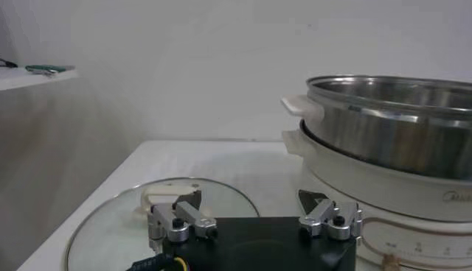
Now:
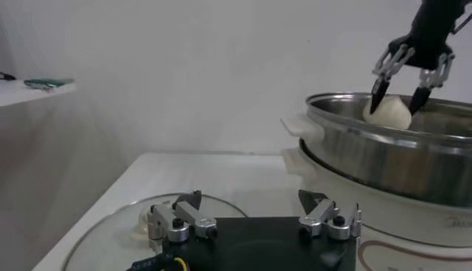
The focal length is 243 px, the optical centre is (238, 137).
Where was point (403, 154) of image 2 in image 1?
[404, 129]
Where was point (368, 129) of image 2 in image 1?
[369, 106]
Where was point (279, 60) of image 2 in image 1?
[281, 45]
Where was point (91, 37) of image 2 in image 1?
[91, 24]
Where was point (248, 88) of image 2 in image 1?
[249, 74]
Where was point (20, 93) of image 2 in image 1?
[21, 79]
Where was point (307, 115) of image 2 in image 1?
[307, 96]
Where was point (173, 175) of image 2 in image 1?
[175, 161]
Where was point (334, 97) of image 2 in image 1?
[335, 80]
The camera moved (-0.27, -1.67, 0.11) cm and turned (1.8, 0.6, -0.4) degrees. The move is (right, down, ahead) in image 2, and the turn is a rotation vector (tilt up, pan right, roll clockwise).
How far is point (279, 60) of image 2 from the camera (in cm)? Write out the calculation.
Same point in image 1: (281, 45)
Lens distortion: small
Corrected for the turn = (281, 45) rotated by (-1.8, -0.6, 0.4) degrees = (279, 54)
Disparity in y = 54 − 60 = -6 px, too small to triangulate
Depth ≈ 64.8 cm
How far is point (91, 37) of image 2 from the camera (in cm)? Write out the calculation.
Same point in image 1: (91, 24)
Lens distortion: small
Corrected for the turn = (91, 24) rotated by (-1.8, -0.6, 0.4) degrees = (90, 31)
Disparity in y = 31 − 37 = -6 px, too small to triangulate
Depth ≈ 63.2 cm
